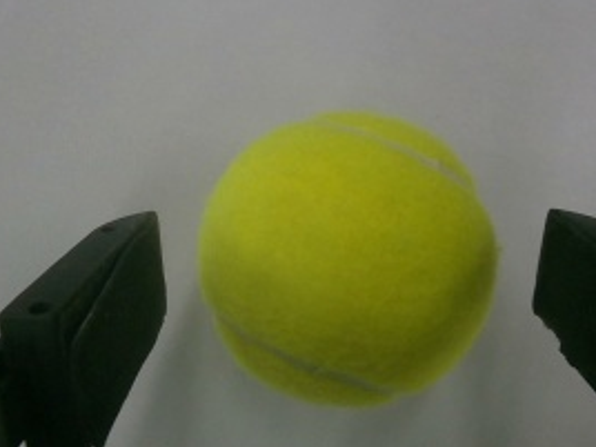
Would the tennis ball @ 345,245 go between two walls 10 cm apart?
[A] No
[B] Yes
B
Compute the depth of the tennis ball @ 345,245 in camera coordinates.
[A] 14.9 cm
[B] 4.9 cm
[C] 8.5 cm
C
